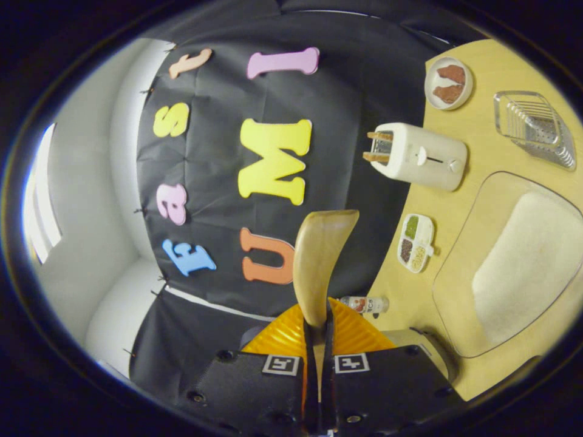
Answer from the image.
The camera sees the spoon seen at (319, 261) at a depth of 9.5 centimeters.
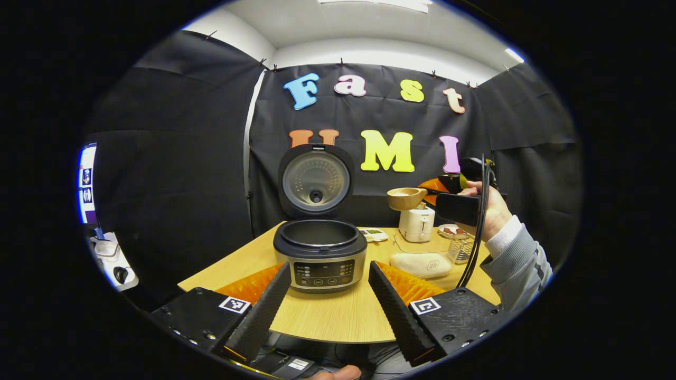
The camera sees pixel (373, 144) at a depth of 94.6 centimeters.
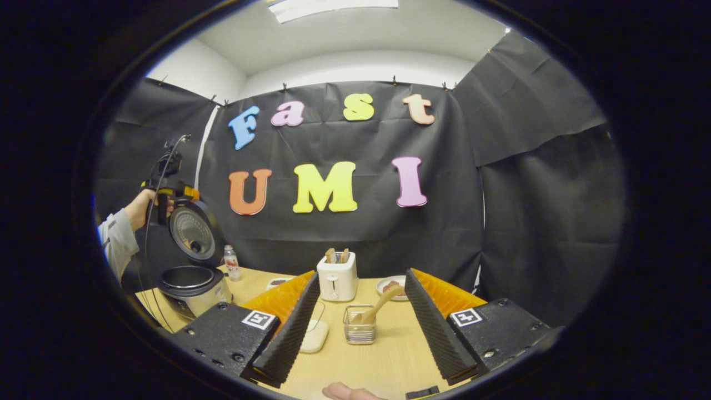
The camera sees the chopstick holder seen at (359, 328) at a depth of 32.3 centimeters.
